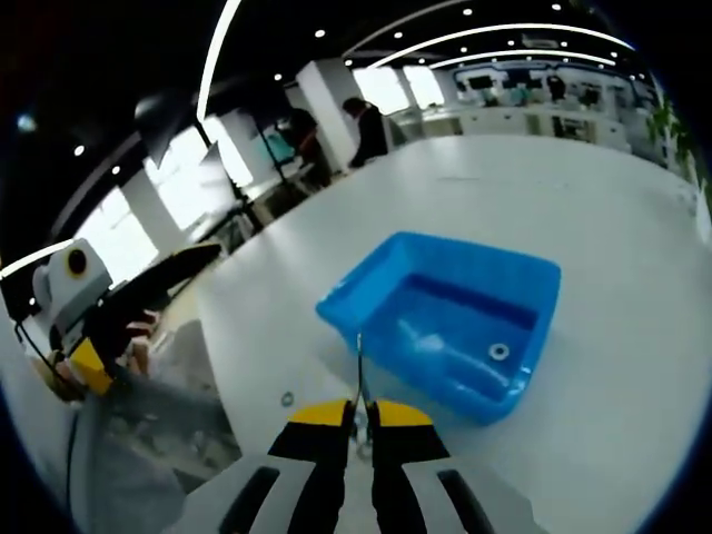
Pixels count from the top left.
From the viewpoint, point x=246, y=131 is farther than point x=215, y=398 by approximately 1.30m.
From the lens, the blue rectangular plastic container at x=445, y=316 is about 0.20m away.
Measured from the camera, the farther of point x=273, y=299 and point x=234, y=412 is point x=273, y=299.
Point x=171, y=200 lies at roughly 2.59m from the camera.
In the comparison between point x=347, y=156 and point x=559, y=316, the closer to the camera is point x=559, y=316.
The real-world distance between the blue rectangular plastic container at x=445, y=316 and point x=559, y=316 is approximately 0.11m.
